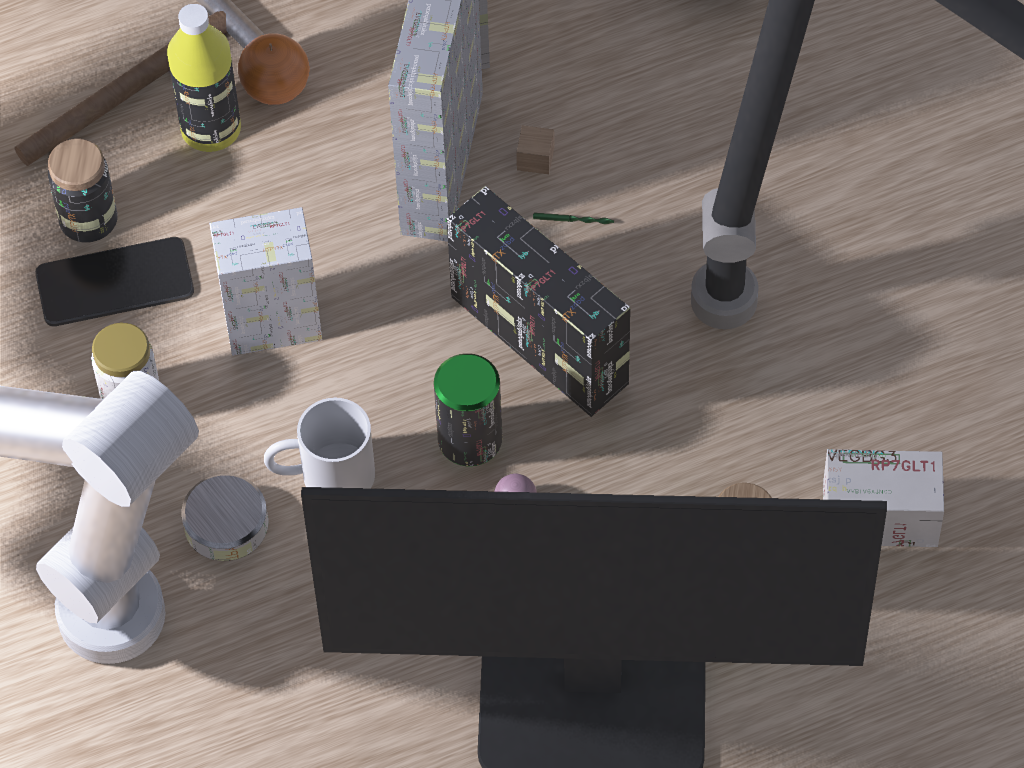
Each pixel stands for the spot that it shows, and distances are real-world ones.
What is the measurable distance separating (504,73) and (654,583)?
2.672ft

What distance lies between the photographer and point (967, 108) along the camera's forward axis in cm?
386.4

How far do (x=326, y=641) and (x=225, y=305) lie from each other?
40.9 cm

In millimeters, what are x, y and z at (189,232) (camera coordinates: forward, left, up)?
(3802, 341, 160)

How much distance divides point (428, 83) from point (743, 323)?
434mm

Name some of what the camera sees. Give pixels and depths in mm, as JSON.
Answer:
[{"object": "monitor", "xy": [593, 604], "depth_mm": 3327}, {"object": "mug", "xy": [330, 446], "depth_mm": 3665}]

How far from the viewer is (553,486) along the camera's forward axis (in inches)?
143.37

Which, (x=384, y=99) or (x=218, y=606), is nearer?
(x=218, y=606)

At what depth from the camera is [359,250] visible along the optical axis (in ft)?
12.43

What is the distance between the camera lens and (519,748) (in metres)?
3.49

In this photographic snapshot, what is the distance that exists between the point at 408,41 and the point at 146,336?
0.40 meters

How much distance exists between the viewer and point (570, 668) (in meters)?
3.47

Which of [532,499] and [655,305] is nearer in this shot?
[532,499]

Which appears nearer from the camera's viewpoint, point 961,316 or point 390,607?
point 390,607

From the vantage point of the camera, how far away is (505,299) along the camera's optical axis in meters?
3.65

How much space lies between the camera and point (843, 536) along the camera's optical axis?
10.473ft

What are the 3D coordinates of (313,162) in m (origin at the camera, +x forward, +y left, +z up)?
(3.844, 0.212, 0.237)

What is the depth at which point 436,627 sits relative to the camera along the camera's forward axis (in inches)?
133.09
